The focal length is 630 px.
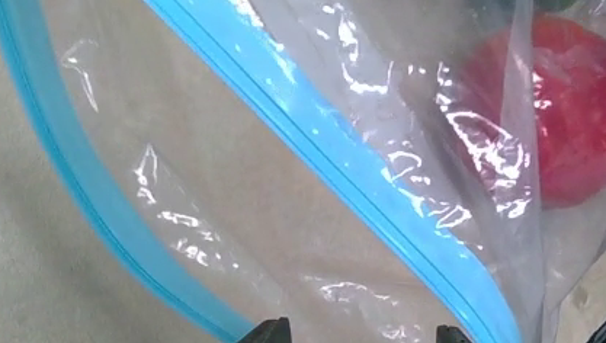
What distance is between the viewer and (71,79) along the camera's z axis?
0.19 m

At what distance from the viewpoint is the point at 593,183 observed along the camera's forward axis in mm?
235

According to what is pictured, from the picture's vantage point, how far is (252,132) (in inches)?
8.54

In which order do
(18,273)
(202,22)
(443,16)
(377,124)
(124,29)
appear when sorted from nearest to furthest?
(202,22)
(18,273)
(124,29)
(377,124)
(443,16)

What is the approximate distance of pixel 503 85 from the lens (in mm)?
230

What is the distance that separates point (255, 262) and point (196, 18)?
0.345 feet

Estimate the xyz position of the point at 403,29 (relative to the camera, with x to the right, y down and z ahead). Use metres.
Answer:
(0.041, -0.057, 0.258)

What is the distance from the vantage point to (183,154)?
203mm

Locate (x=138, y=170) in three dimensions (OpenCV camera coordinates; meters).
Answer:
(-0.048, 0.000, 0.195)

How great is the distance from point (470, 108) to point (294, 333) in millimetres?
111

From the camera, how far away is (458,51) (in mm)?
264

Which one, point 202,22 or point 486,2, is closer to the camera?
point 202,22

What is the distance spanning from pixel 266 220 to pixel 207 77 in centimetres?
5.0

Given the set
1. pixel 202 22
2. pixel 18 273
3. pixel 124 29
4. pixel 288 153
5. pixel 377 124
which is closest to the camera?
pixel 202 22

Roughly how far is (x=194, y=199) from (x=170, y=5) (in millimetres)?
91

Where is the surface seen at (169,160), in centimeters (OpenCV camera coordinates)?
(-4.0, -0.3, 20.1)

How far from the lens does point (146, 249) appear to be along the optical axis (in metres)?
0.19

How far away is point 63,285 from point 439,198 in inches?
5.40

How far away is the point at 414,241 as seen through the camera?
12.9 cm

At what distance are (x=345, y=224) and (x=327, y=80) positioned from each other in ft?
0.17

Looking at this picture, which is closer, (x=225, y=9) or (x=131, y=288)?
(x=225, y=9)

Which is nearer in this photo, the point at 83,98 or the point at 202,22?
the point at 202,22

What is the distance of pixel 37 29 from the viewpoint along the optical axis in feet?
0.61
